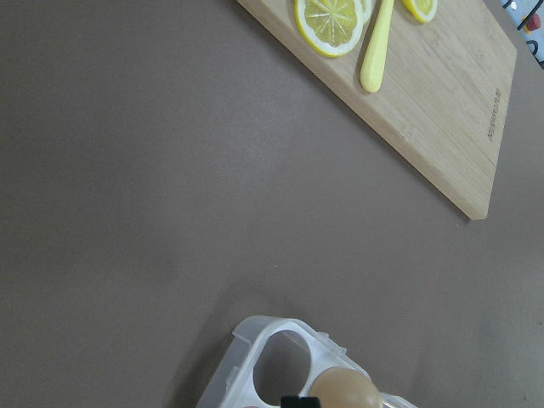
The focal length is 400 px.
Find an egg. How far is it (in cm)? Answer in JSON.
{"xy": [341, 387], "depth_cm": 23.0}
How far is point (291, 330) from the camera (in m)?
0.24
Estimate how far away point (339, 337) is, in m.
0.30
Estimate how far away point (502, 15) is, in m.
0.51
